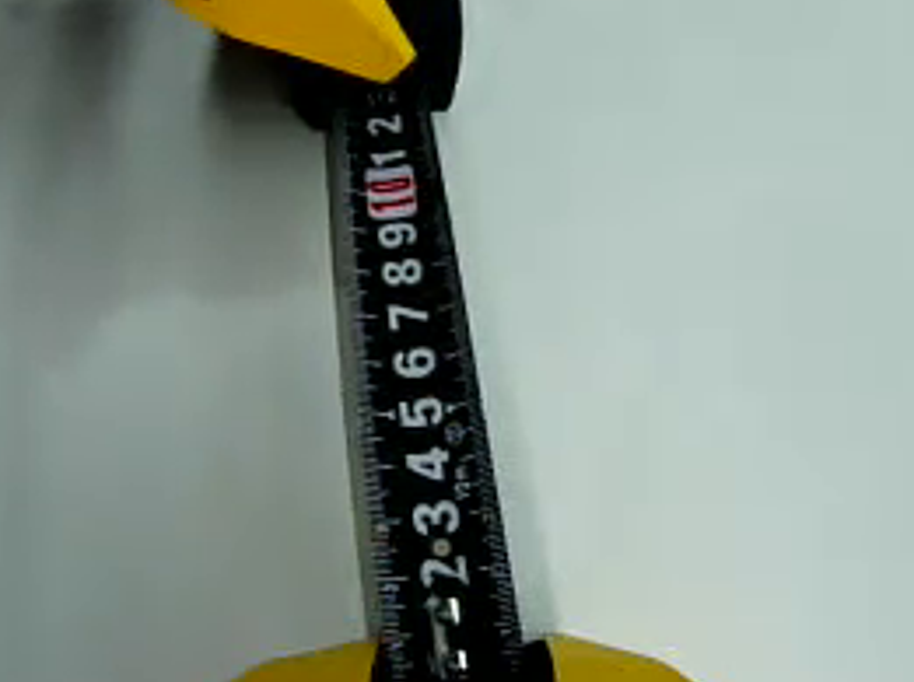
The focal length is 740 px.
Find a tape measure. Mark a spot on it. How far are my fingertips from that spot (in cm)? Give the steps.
Where the fingertips would meet: pixel (487, 611), depth ≈ 12.5 cm
Tape measure: pixel (435, 554), depth ≈ 11.0 cm
Forward = object depth - fingertip depth = 11.0 - 12.5 = -1.5 cm
Right of the fingertips ≈ -0.9 cm
Down from the fingertips ≈ -1.8 cm
Distance = sqrt(forward^2 + right^2 + down^2) = sqrt((-1.5)^2 + (-0.9)^2 + (-1.8)^2) = 2.5 cm
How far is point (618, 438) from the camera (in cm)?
14.0
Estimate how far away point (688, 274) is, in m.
0.154
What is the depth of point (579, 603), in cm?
12.7
